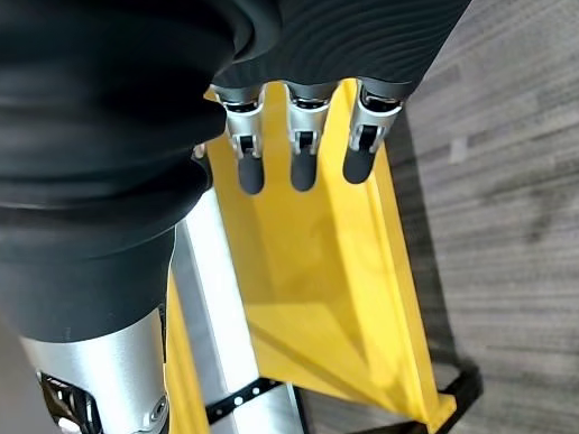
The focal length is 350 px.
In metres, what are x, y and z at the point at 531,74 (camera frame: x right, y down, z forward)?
(0.320, -0.188, 0.482)

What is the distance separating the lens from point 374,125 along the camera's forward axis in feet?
0.47

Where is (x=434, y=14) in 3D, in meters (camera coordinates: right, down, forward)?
(0.030, -0.042, 0.076)

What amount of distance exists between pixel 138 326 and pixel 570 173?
56.2 centimetres

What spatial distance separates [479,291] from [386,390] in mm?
220

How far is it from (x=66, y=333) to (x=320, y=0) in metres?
0.08

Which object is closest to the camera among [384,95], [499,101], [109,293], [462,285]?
[109,293]

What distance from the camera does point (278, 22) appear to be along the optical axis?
62 mm

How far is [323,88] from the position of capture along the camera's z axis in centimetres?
12.4

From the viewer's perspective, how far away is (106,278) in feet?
0.21

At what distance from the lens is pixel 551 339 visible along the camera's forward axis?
1.642ft

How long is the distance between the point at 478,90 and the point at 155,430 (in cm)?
59.1

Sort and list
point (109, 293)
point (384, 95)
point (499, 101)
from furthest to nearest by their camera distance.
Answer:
point (499, 101)
point (384, 95)
point (109, 293)

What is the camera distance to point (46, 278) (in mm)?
59

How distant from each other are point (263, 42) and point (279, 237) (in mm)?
583

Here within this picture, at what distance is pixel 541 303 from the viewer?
505 mm

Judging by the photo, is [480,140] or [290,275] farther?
[290,275]

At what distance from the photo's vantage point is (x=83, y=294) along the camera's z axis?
0.207ft

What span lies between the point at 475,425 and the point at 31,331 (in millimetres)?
732

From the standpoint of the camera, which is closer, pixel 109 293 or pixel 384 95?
pixel 109 293

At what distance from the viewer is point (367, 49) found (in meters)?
0.08

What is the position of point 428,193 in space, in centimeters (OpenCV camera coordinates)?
(23.5, -4.0, 60.5)

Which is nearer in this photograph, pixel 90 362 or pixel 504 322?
pixel 90 362
